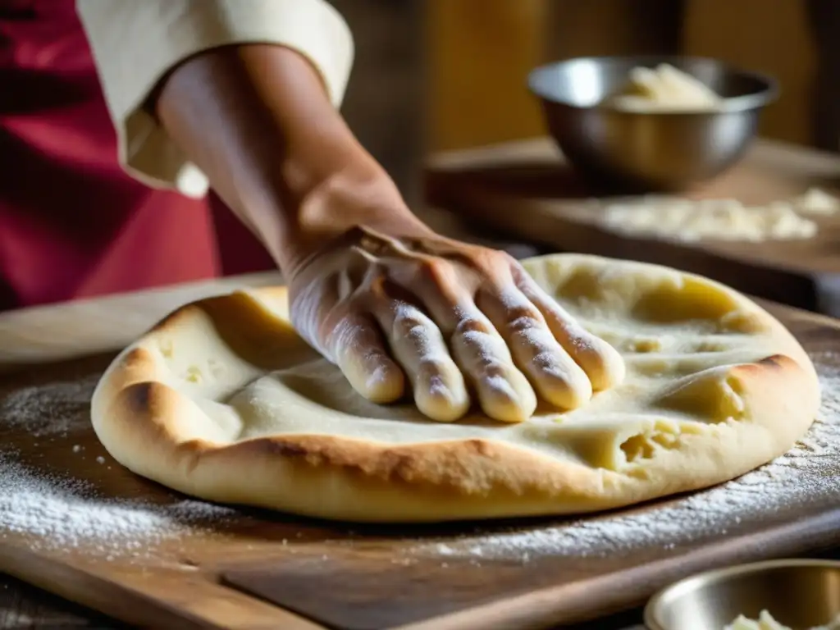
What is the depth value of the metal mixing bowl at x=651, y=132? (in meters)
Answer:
Close to 1.47 m.
